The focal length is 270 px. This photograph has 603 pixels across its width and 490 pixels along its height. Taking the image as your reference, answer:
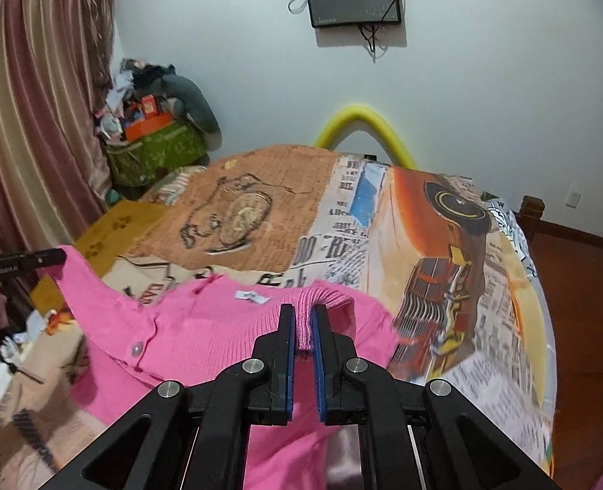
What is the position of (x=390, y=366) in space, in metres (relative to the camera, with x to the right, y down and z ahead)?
(0.085, 0.116, 0.228)

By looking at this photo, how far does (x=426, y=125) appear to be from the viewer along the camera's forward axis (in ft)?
3.57

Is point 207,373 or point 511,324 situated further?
point 511,324

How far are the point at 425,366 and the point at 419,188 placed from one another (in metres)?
0.39

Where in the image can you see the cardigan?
(203, 339)

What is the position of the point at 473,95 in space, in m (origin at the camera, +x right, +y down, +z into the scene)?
(0.776, -0.675, 0.890)

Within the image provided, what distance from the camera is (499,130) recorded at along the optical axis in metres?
0.93

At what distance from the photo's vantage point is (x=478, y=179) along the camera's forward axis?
44.46 inches

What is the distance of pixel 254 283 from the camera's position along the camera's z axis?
0.40 meters

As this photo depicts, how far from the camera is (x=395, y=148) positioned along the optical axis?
1206 mm

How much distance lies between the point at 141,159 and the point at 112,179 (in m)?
0.44

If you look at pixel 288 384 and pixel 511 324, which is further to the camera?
pixel 511 324

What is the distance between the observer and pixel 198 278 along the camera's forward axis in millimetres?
444

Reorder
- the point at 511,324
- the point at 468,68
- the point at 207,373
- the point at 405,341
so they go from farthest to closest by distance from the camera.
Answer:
the point at 468,68, the point at 511,324, the point at 405,341, the point at 207,373

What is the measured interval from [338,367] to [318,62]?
1.37 m

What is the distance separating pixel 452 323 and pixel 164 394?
302 millimetres

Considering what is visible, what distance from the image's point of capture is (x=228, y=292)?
14.36 inches

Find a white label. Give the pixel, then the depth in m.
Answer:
(252, 296), 0.344 m

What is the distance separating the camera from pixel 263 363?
0.08 meters
